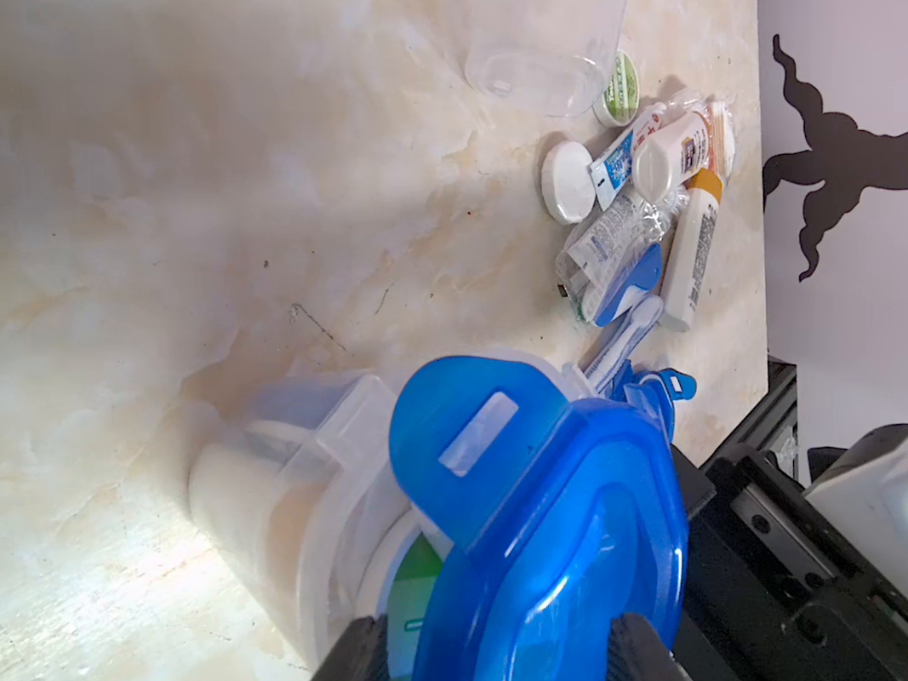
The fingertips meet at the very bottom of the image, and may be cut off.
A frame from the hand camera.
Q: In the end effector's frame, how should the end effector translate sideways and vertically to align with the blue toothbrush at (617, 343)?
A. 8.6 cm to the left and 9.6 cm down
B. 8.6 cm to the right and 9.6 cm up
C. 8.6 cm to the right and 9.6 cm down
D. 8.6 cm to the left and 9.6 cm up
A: C.
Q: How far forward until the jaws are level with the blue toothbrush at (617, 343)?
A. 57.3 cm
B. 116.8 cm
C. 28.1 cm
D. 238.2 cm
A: C.
